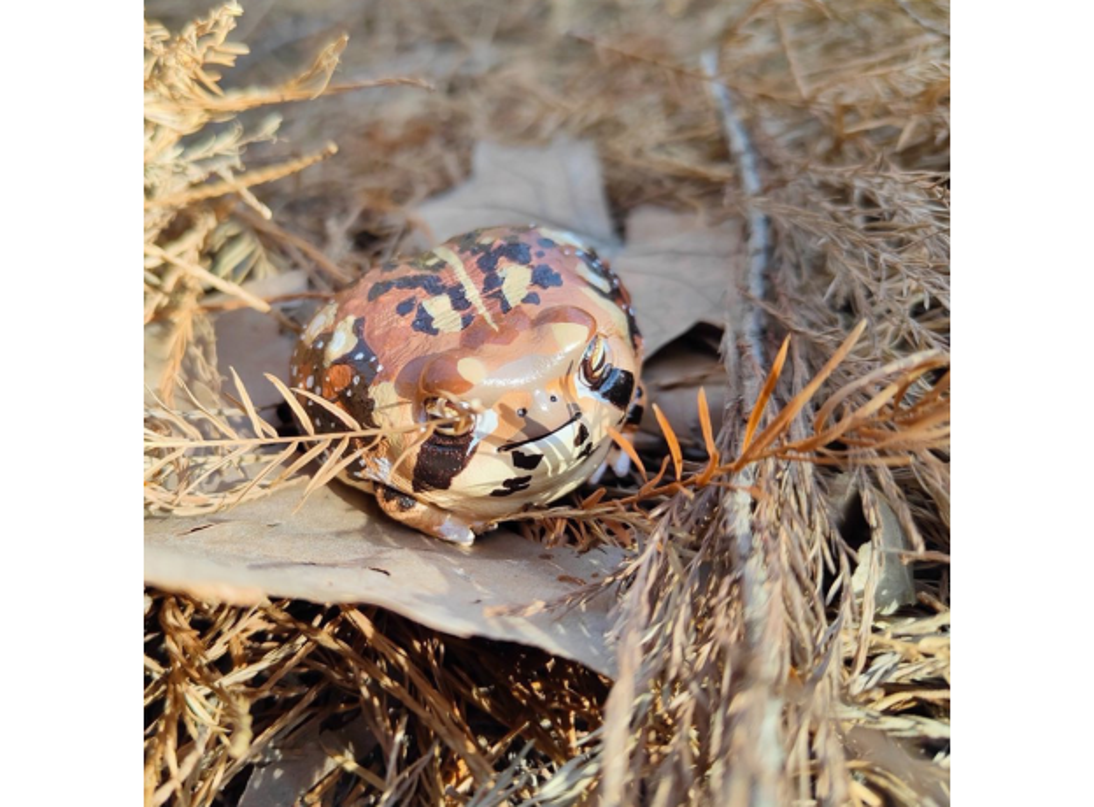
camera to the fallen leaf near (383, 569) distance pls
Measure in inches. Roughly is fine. 6in
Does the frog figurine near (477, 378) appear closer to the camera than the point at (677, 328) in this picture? Yes
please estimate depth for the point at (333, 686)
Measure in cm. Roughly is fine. 16cm
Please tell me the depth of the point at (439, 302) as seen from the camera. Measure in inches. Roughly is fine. 7in
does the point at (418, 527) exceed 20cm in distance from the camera No
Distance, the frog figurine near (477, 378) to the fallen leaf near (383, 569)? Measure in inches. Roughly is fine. 1in
